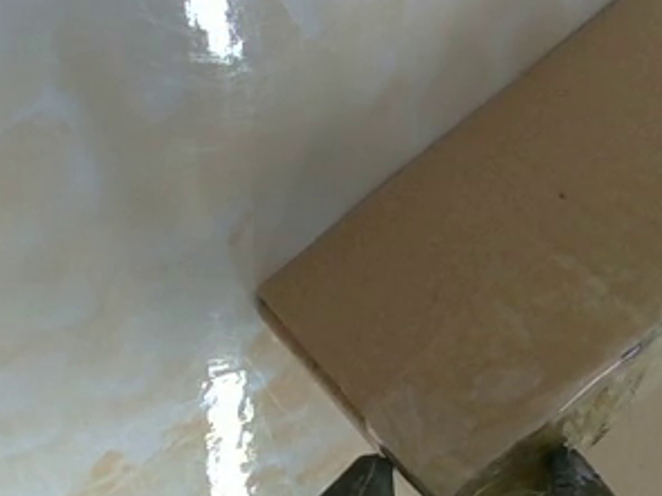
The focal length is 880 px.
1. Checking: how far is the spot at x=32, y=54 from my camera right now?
12.7 centimetres
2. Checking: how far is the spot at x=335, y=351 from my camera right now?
14.6 centimetres
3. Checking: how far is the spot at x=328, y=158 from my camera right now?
15.9 centimetres
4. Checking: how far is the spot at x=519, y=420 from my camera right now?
12.6 centimetres
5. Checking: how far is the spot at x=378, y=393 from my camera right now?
13.7 centimetres
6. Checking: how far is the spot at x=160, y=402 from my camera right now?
16.7 centimetres
